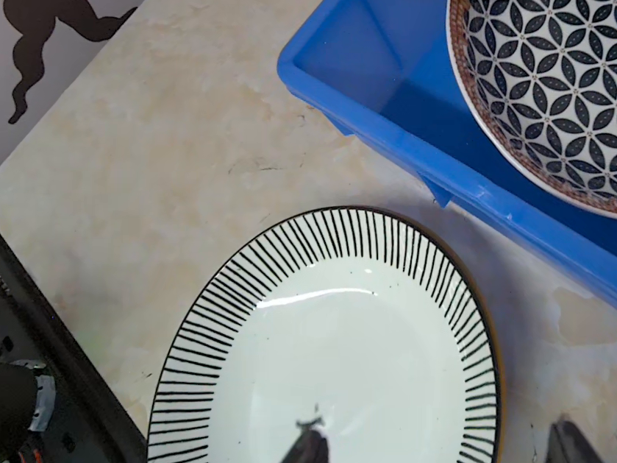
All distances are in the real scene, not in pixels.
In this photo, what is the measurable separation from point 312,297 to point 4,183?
382 mm

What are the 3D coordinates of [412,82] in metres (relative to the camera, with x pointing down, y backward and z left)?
(-0.108, -0.364, -0.079)

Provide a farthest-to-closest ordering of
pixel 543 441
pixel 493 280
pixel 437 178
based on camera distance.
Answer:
pixel 493 280 → pixel 543 441 → pixel 437 178

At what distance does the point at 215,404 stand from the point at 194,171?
7.45 inches

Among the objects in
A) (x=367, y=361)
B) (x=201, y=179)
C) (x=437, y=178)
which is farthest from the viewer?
(x=201, y=179)

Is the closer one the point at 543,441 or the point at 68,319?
the point at 543,441

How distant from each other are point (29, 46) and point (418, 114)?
1.548ft

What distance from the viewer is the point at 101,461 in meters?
0.382

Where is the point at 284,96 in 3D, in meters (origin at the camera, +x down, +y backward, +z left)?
(-0.110, -0.434, 0.018)

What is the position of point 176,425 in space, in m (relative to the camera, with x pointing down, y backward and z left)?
(0.104, -0.334, 0.071)

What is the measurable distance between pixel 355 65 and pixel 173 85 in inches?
9.34

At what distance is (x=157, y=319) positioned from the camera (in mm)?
420

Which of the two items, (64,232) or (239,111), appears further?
(64,232)

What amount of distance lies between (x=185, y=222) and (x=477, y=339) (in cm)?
26.7

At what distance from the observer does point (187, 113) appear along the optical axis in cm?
48.6

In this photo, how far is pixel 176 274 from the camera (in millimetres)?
426

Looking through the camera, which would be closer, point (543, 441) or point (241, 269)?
point (543, 441)

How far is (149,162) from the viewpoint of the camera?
48.6cm

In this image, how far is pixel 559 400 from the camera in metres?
0.256

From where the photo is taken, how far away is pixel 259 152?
1.399 ft

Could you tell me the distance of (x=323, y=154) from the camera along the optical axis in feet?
1.287

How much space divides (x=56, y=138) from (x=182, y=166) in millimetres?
173

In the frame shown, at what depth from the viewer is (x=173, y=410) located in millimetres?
337
